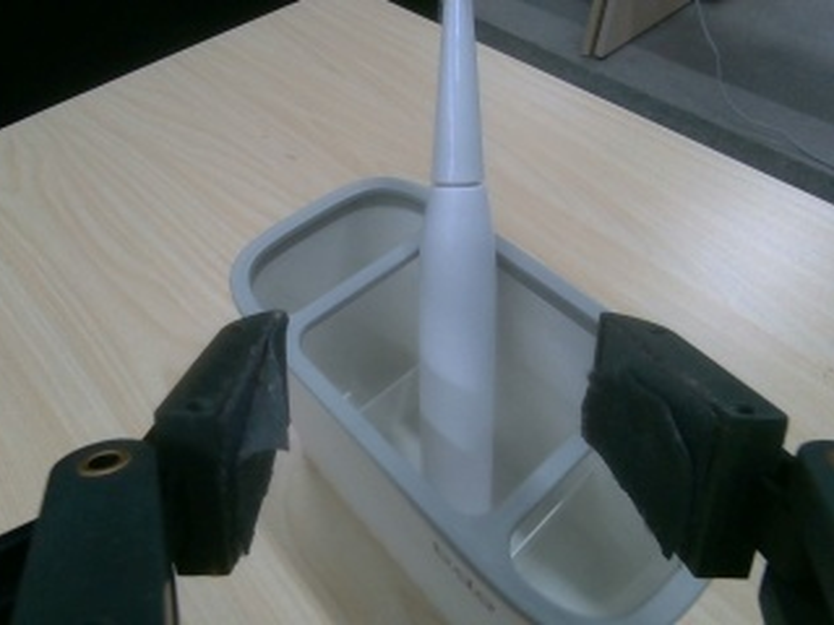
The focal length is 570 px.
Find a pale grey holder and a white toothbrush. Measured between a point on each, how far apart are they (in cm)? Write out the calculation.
Pale grey holder: at (267, 261), depth ~ 18.2 cm
White toothbrush: at (454, 298), depth ~ 16.9 cm
Offset in the image plane ~ 6.0 cm
Depth offset = 18.2 - 16.9 = 1.3 cm
Straight-line distance = sqrt(offset in the image plane**2 + depth offset**2) = sqrt(6.0**2 + 1.3**2) = 6.1 cm
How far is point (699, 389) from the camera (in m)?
0.073
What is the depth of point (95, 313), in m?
0.314
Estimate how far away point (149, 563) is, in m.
0.051
